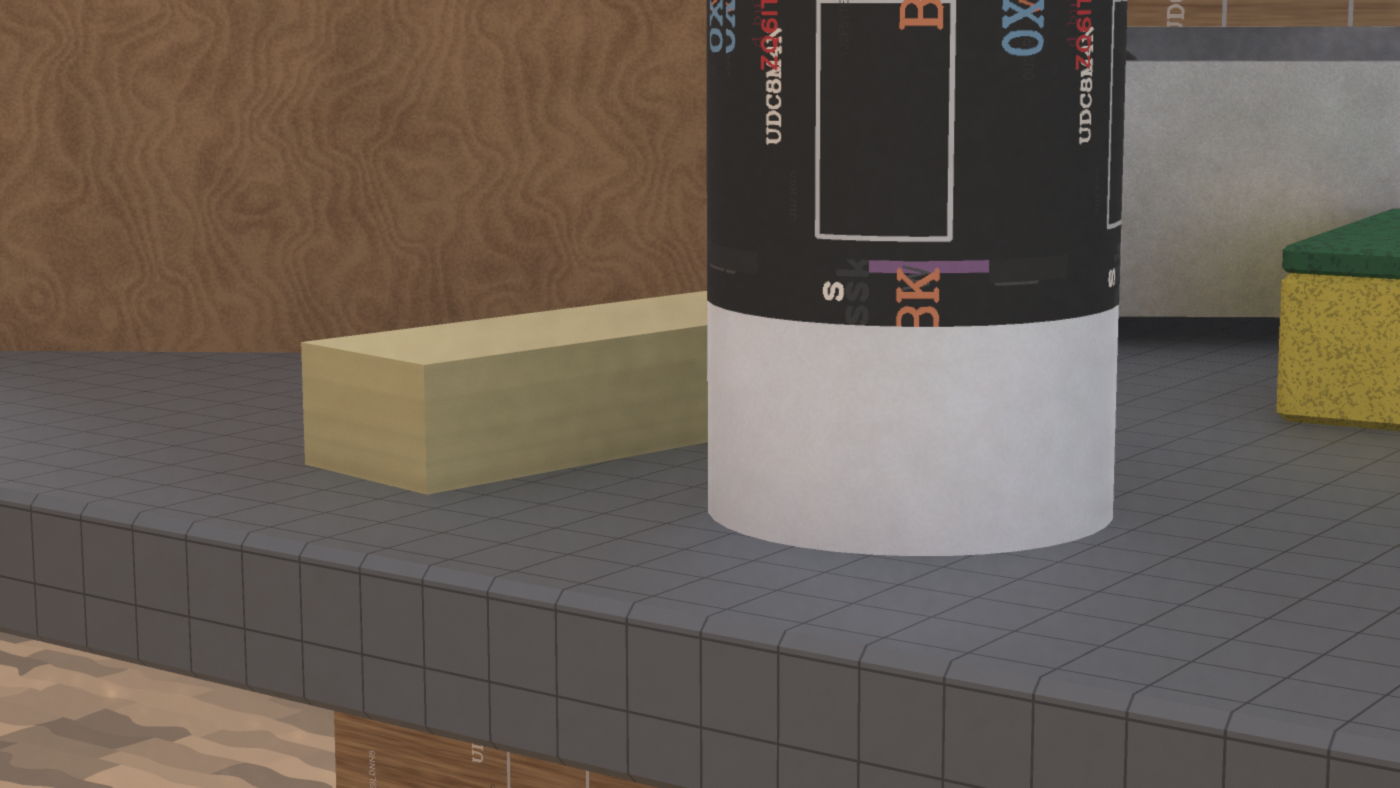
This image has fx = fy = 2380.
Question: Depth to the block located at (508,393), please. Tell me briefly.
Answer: The block located at (508,393) is at a depth of 473 millimeters.

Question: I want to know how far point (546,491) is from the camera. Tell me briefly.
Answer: Point (546,491) sits 465 millimeters from the camera.

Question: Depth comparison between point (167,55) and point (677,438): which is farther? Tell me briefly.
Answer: Of point (167,55) and point (677,438), the camera is farther from point (167,55).

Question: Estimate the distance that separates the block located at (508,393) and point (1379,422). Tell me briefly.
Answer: Going straight from the block located at (508,393) to point (1379,422) covers 194 millimeters.

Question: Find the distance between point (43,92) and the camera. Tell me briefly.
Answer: The range from the camera to point (43,92) is 631 millimeters.

